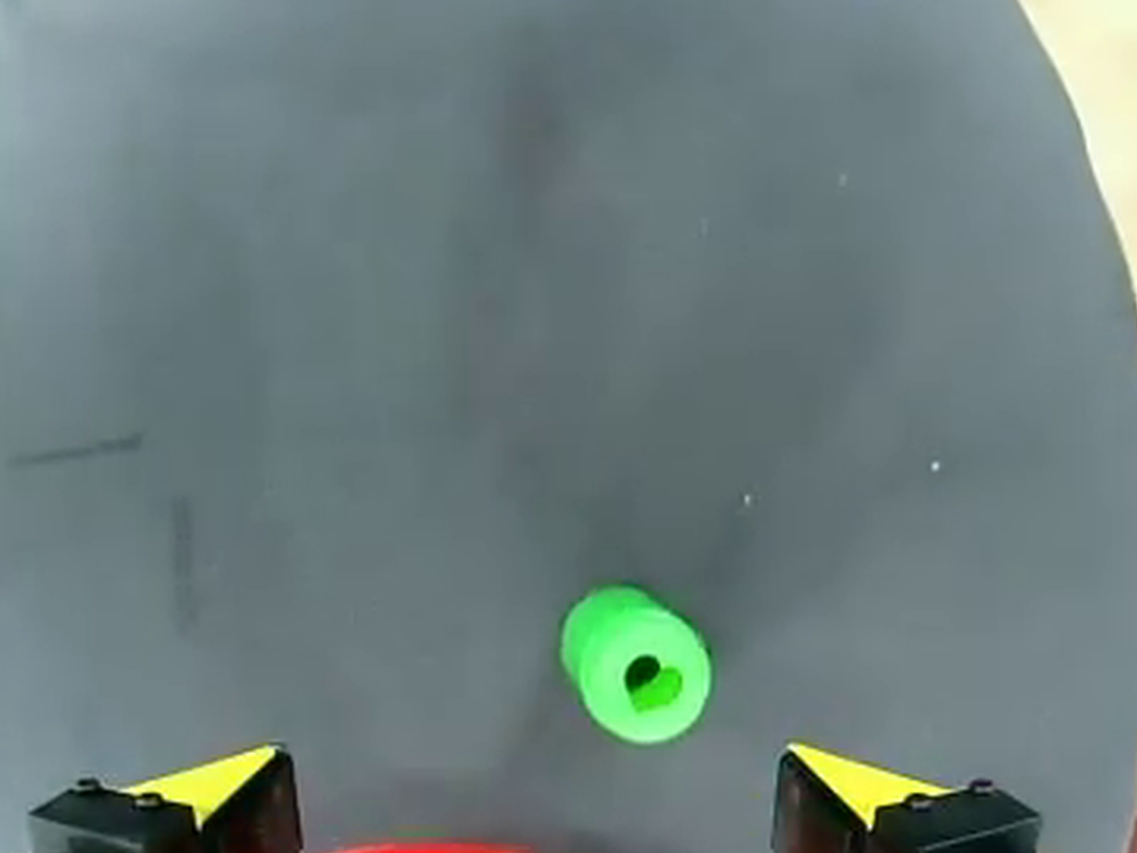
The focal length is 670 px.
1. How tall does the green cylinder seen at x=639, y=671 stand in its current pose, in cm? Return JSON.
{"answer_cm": 5.0}
